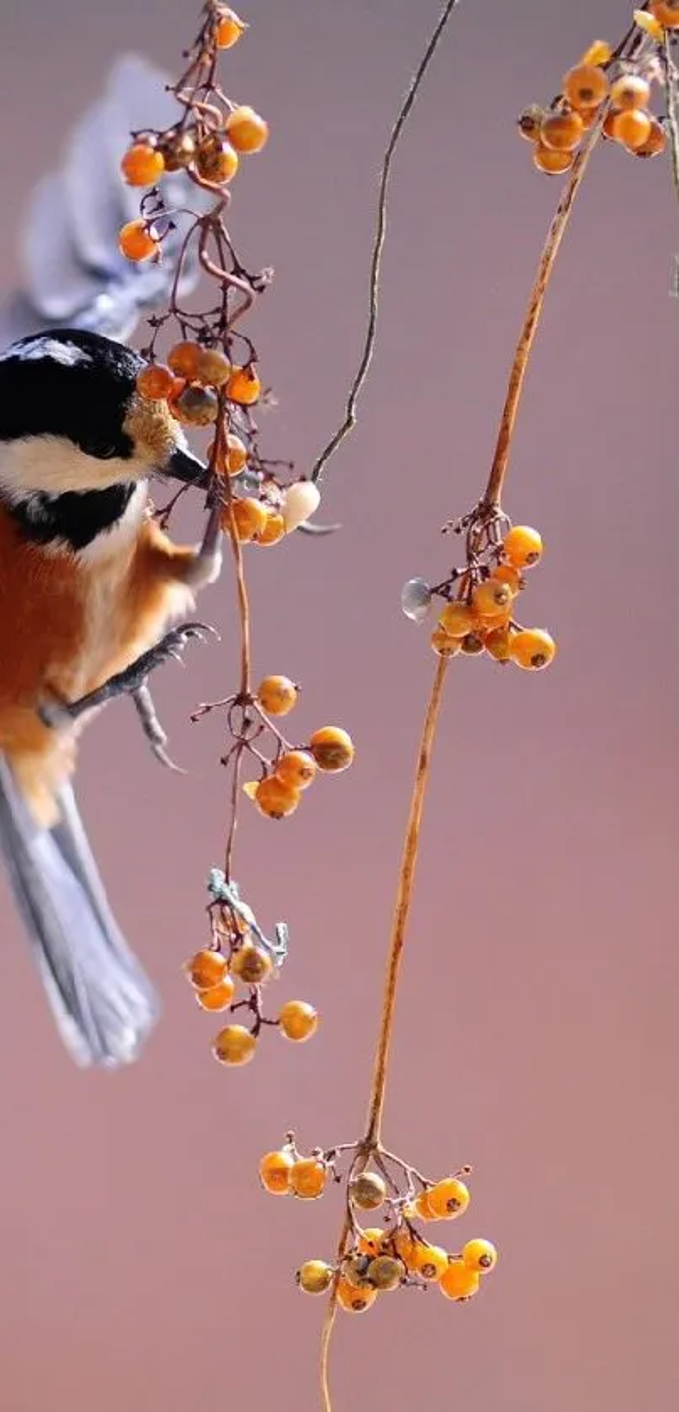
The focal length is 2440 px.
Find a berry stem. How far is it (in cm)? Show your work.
Pixel: (401, 907)
Endpoints: (368, 1146), (438, 657)
Span in pixels = √((438 − 368)² + (1146 − 657)²) = 494 px
Real span ≈ 8.1 cm
Distance from the camera = focal length × real span ÷ span in pixels = 2440 × 8.1 ÷ 494 = 40.0 cm
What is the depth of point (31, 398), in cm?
57.0
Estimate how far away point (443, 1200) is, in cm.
42.9
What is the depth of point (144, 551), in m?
0.623
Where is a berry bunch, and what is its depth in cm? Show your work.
Pixel: (388, 1240)
Endpoints: (261, 1161), (481, 1279)
Span in pixels = √((481 − 261)² + (1279 − 1161)²) = 250 px
Real span ≈ 4.3 cm
Distance from the camera = focal length × real span ÷ span in pixels = 2440 × 4.3 ÷ 250 = 42.0 cm
